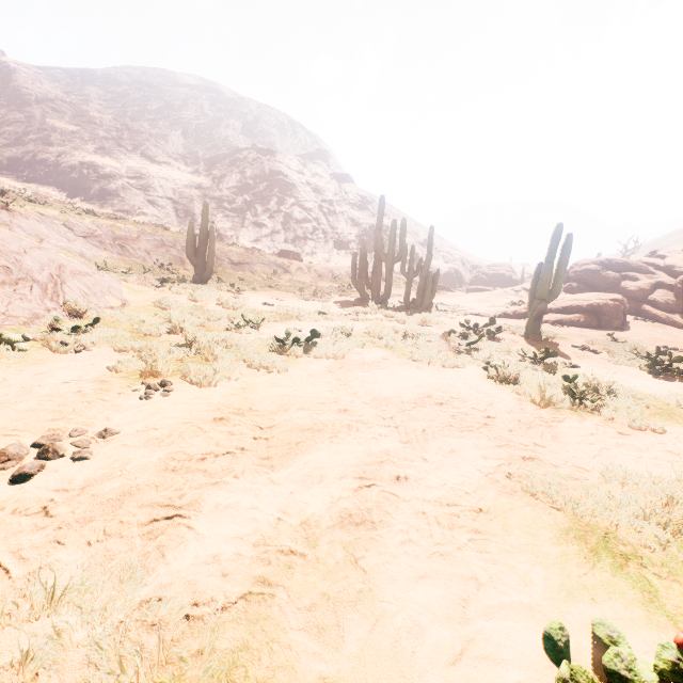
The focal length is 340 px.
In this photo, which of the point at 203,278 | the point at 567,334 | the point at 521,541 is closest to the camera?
the point at 521,541

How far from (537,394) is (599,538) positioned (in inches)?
115

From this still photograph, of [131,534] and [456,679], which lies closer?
[456,679]

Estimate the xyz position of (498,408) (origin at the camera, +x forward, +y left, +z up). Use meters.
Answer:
(4.66, -2.15, -0.91)

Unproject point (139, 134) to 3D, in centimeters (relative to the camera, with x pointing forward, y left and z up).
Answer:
(5978, 3540, 3615)

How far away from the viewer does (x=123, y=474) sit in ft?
8.47

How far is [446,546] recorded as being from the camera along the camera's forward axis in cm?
213

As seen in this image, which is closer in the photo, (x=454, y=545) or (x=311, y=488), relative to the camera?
(x=454, y=545)

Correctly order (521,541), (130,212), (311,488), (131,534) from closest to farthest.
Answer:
(131,534) < (521,541) < (311,488) < (130,212)

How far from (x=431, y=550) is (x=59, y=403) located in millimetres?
3921

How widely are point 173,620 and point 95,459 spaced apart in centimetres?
170

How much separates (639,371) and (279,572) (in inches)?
360

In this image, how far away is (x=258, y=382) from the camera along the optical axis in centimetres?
483

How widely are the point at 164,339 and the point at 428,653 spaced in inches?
268

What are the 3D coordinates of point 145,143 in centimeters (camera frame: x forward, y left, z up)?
(5838, 3347, 3384)

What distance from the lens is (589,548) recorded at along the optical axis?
7.32ft

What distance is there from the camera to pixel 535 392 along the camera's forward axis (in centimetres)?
498

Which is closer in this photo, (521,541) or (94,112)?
(521,541)

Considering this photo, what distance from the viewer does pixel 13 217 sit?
53.1 feet

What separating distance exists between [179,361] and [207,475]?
3.30 meters

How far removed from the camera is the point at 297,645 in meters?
1.51

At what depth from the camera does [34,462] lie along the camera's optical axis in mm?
2502

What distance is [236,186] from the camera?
52719 mm
